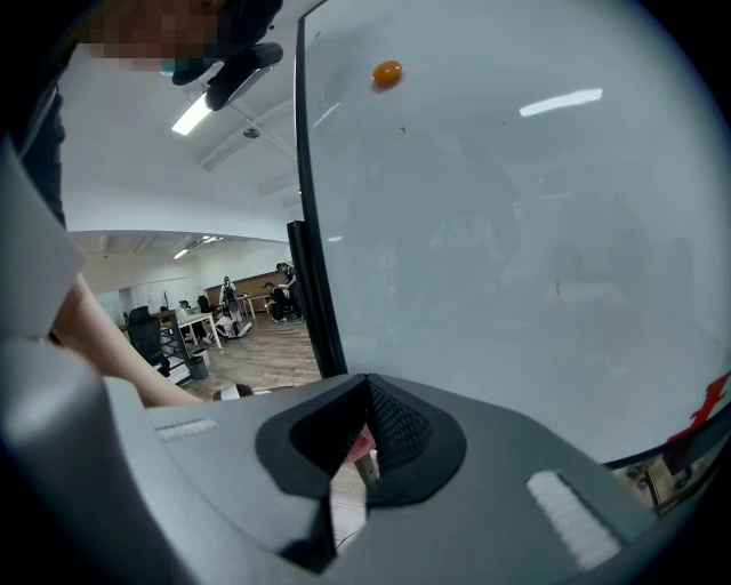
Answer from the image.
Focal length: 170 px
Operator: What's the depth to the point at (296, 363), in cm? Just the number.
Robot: 214.9
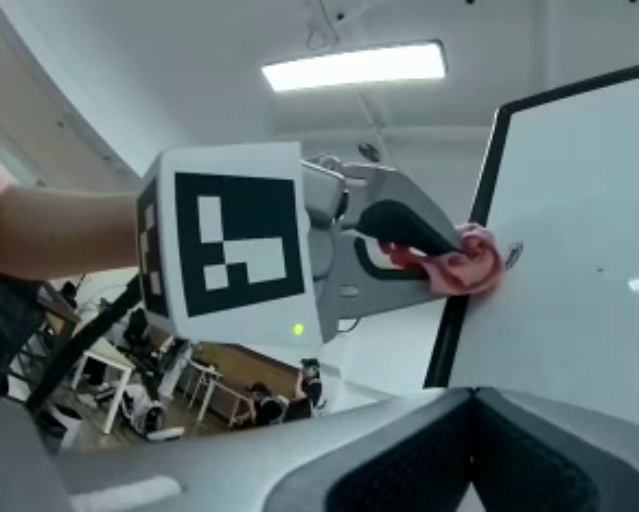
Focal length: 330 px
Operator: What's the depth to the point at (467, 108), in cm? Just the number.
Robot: 234.9
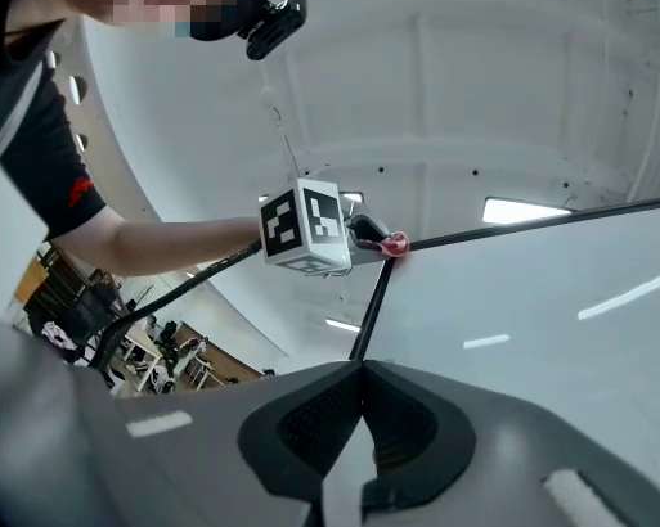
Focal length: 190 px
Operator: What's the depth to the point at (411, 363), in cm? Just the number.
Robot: 18.3
